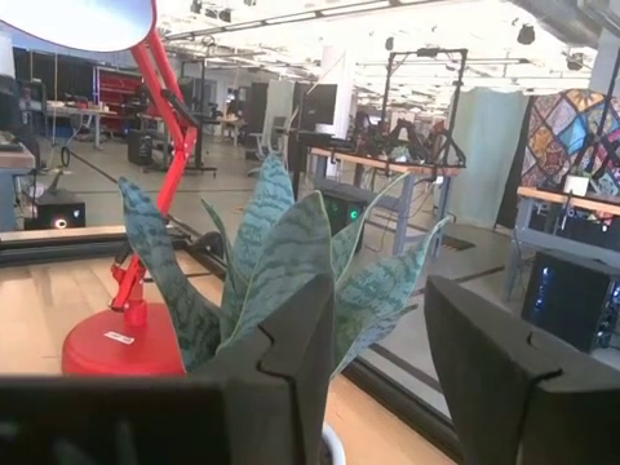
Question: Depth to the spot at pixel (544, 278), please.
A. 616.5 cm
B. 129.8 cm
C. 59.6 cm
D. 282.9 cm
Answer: D

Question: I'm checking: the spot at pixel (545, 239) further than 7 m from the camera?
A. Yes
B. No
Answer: B

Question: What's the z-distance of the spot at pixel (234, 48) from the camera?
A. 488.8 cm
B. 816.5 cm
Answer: A

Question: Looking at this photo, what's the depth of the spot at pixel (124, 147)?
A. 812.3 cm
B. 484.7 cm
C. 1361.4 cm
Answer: B

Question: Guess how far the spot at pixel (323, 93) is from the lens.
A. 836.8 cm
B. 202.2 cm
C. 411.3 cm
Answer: C

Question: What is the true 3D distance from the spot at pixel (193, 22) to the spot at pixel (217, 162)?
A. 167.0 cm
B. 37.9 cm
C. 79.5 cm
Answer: A

